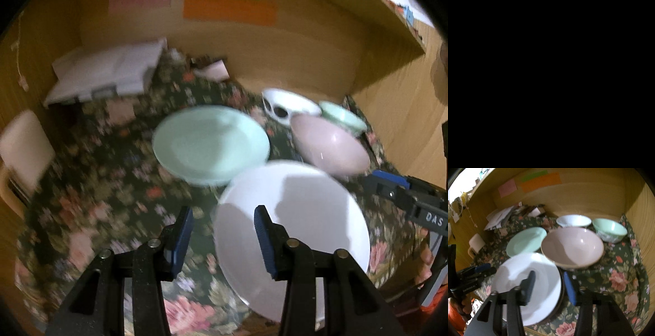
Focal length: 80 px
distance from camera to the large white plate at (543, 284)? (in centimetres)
17.9 cm, roughly.
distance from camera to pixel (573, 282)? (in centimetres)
8.6 cm, roughly.
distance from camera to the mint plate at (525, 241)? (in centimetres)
33.6 cm, roughly.
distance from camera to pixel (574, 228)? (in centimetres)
23.7 cm, roughly.
